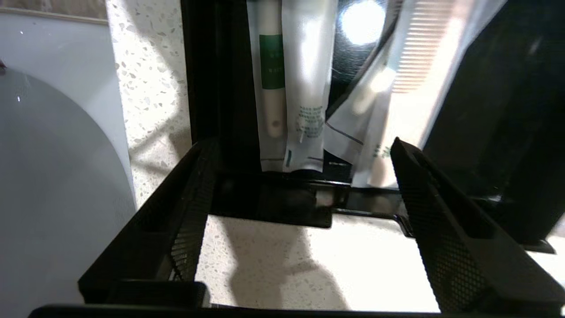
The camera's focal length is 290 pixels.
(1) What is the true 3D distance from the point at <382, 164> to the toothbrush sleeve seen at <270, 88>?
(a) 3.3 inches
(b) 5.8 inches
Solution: (a) 3.3 inches
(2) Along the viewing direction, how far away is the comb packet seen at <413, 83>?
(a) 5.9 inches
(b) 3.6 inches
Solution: (a) 5.9 inches
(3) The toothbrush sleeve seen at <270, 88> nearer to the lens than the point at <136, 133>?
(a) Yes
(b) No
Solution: (a) Yes
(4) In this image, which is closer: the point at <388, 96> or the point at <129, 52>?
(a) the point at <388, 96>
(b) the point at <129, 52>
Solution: (a) the point at <388, 96>
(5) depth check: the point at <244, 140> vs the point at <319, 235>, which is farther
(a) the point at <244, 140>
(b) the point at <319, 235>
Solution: (b) the point at <319, 235>
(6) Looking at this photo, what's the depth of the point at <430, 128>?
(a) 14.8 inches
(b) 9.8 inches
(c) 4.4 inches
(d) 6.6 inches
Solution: (d) 6.6 inches
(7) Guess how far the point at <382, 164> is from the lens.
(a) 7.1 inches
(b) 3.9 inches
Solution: (a) 7.1 inches
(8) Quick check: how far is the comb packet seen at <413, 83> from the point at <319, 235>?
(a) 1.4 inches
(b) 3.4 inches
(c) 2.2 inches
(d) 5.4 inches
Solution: (d) 5.4 inches
